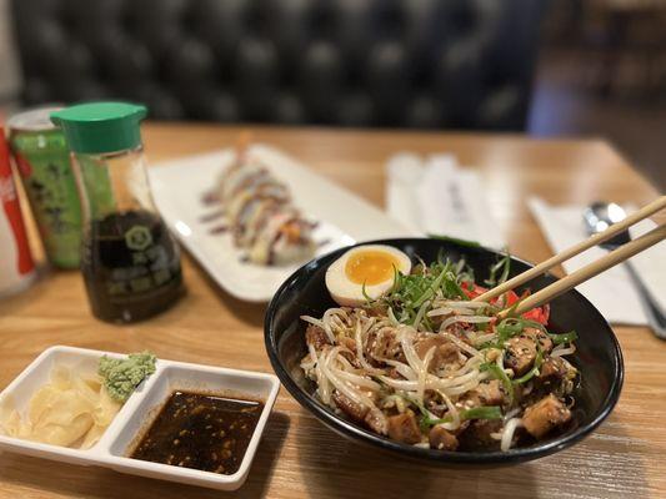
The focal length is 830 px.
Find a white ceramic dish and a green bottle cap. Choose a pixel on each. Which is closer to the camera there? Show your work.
White ceramic dish: pixel (221, 250), depth ≈ 63.1 cm
Green bottle cap: pixel (101, 126), depth ≈ 46.7 cm
Comparison: 46.7 < 63.1
Closer: green bottle cap
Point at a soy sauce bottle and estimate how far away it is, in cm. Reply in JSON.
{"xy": [119, 215], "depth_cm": 52.3}
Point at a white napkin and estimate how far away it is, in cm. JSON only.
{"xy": [615, 277], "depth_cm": 56.1}
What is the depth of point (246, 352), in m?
0.508
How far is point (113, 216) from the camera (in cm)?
52.0
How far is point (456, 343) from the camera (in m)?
0.434
